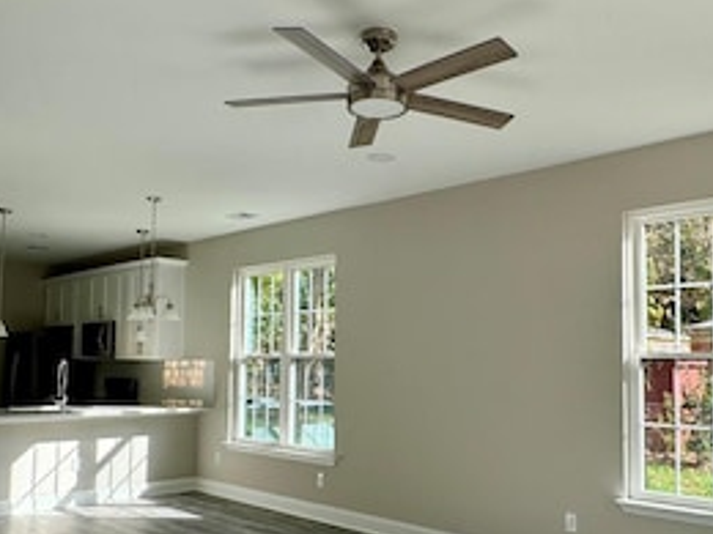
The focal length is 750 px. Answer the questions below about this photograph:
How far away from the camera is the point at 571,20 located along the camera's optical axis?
297 centimetres

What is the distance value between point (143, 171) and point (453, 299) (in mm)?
2419

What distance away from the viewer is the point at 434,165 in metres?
5.18

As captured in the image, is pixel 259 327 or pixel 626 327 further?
pixel 259 327

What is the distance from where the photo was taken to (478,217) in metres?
5.54

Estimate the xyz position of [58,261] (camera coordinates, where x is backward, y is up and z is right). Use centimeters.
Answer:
(-1013, 4, -395)

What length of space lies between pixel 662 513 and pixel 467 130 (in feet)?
8.25

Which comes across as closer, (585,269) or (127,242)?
(585,269)

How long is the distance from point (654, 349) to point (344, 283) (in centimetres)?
288

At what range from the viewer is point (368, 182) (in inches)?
223

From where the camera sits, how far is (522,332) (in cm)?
515

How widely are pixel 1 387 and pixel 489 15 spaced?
9158 mm

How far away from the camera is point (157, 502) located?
730 centimetres

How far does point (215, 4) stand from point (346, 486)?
14.7 feet

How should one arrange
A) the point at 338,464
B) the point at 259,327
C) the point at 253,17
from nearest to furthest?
the point at 253,17, the point at 338,464, the point at 259,327

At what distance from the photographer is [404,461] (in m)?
5.85

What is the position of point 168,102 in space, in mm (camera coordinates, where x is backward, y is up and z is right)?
(-3940, 828, -955)

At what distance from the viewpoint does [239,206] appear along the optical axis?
21.6 ft

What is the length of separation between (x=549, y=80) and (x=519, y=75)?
16 centimetres

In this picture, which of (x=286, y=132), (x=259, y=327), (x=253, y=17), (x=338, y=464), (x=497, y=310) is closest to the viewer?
(x=253, y=17)

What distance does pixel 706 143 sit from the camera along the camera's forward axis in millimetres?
4363

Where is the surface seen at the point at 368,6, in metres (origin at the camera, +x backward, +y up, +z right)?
(-2.88, 0.96, 0.05)

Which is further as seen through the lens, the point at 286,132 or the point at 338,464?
the point at 338,464
